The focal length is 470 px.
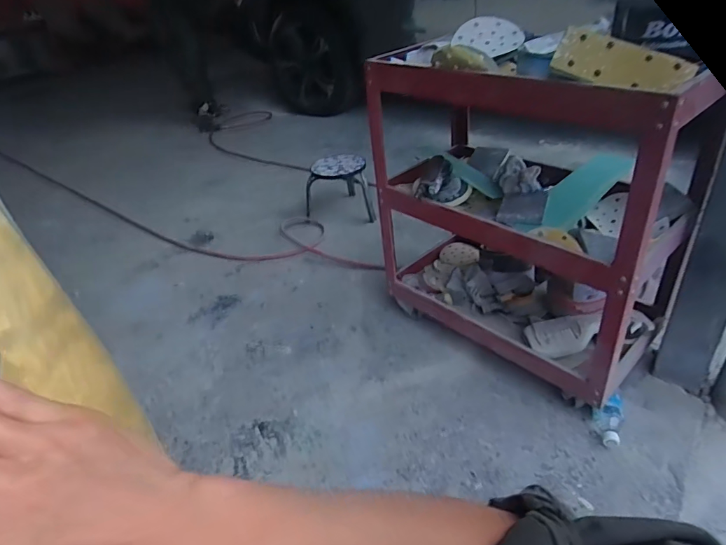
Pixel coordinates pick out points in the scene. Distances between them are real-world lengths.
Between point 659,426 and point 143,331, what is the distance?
1.40 metres

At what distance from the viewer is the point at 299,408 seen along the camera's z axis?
3.864ft

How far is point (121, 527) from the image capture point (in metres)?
0.23

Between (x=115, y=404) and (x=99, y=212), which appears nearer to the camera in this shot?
(x=115, y=404)

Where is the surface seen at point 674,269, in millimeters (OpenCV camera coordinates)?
(685, -7, 1034)

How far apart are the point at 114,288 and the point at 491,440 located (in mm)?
1382

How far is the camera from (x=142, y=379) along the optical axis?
1.30 meters

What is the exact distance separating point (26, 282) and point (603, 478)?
3.446ft

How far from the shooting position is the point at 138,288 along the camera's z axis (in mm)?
1687

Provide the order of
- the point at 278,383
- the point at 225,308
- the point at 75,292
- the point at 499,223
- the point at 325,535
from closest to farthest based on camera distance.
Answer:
the point at 325,535, the point at 499,223, the point at 278,383, the point at 225,308, the point at 75,292

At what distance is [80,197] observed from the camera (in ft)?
7.46

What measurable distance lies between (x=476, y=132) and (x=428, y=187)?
174.1 cm

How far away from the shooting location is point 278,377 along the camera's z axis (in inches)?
50.13

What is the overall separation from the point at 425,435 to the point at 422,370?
0.19 metres

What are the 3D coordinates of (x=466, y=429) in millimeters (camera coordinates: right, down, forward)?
(240, 363, 1090)

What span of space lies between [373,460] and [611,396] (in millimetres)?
548

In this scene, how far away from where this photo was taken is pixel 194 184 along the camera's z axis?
2.45 meters

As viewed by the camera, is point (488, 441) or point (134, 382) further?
point (134, 382)

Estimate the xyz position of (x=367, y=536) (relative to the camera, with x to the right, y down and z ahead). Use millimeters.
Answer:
(2, 143, 254)

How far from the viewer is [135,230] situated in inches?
80.61

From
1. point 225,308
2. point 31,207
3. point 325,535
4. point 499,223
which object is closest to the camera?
point 325,535

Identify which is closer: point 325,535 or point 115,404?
point 325,535

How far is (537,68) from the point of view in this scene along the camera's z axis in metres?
0.78
